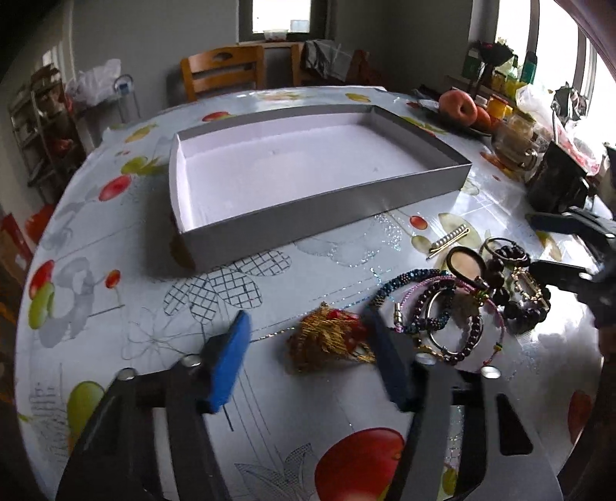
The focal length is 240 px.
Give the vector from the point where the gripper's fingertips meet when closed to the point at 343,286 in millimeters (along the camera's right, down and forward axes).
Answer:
(22, -15, 18)

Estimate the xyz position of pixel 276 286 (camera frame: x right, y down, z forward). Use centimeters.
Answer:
(-2.0, 2.0, 14.6)

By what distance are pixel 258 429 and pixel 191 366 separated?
0.05 m

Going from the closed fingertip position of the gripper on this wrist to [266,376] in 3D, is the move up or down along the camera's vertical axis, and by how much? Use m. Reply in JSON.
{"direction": "down", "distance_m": 0.028}

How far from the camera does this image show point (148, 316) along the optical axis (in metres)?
0.12

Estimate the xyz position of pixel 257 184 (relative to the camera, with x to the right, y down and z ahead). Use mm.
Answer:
(-48, -66, 211)

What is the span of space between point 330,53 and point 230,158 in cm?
111.5

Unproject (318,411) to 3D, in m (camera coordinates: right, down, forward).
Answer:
(0.005, 0.077, 0.100)

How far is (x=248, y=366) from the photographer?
11.3cm

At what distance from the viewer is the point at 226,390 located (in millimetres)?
70

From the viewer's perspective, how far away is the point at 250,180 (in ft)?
0.71

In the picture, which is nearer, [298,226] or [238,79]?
[298,226]

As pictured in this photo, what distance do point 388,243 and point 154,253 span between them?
181 mm

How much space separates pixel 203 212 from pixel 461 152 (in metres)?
0.41

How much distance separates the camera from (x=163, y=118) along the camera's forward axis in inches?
14.97

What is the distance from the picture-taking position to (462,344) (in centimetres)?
12.1

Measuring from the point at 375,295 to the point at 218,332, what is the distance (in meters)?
0.10

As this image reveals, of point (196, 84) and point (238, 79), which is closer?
point (196, 84)

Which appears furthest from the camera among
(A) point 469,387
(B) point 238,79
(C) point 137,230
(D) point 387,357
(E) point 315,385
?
(B) point 238,79

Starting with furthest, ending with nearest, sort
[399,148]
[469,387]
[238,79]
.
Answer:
[238,79], [399,148], [469,387]

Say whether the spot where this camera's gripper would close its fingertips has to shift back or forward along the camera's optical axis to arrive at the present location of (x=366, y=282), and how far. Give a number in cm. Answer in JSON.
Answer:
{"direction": "forward", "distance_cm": 2.0}

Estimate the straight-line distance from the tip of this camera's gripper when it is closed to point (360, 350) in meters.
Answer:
0.04

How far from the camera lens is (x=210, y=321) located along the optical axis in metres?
0.13

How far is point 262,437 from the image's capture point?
0.09 meters

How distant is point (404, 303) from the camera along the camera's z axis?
141 millimetres

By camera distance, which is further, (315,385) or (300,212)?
(300,212)

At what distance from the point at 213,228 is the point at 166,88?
1.27 metres
